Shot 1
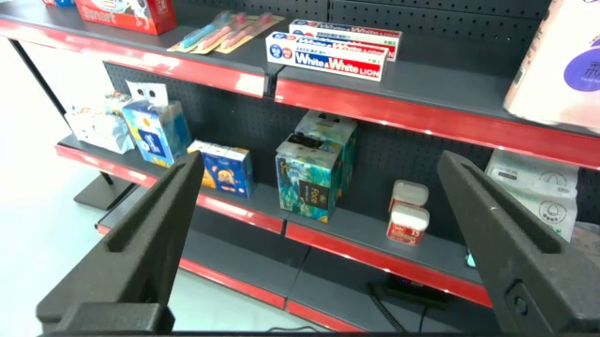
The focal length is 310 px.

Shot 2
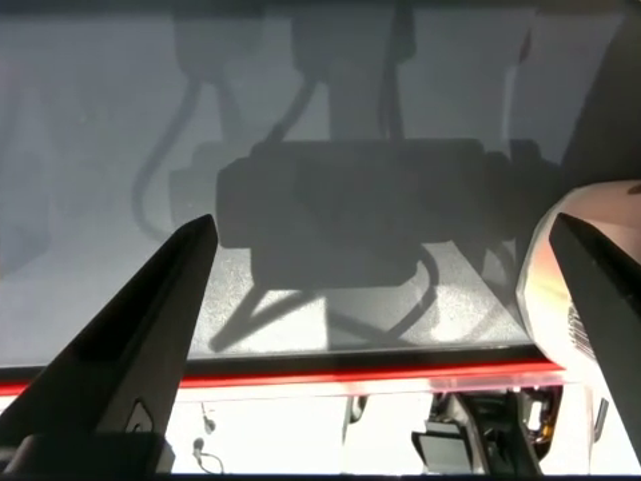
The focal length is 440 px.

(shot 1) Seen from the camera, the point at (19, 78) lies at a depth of 1.738 m.
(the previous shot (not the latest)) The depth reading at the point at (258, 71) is 0.522 m.
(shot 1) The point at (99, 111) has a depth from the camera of 0.898 m.
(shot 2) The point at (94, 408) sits 0.072 m from the camera.
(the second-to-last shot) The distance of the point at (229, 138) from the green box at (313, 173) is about 0.422 m.
